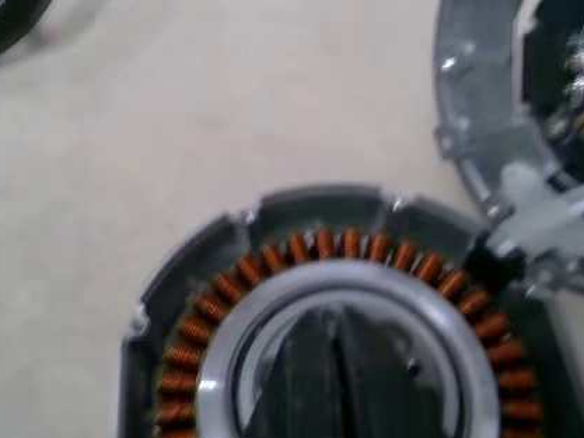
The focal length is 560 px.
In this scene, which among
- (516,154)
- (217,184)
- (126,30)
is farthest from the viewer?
(126,30)

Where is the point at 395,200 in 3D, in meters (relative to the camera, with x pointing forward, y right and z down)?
(0.118, 0.022, -0.004)

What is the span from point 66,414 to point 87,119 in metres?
0.089

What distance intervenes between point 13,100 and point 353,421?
0.153 m

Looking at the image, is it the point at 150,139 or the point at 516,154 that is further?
the point at 150,139

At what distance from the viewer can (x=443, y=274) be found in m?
0.117

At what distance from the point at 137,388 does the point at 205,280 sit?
0.026 metres

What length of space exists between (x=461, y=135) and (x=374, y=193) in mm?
21

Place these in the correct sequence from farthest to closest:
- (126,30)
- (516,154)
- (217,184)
1. (126,30)
2. (217,184)
3. (516,154)

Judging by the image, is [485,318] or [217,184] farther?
[217,184]

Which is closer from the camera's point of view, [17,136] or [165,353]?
[165,353]

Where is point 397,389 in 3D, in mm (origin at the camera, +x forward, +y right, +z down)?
(73, 14, 23)

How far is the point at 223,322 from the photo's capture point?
10.8 cm

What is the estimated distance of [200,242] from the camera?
0.113m

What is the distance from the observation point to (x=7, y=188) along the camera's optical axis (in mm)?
153

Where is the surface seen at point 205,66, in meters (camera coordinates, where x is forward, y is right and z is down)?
(0.180, -0.028, -0.049)

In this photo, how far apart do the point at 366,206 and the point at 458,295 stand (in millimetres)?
27

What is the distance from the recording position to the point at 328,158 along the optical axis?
0.159m

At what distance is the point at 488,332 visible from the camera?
0.107m

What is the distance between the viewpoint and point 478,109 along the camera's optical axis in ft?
0.345

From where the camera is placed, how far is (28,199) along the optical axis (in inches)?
5.92

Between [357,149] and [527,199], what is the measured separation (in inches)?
2.59

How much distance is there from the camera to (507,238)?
0.107 meters
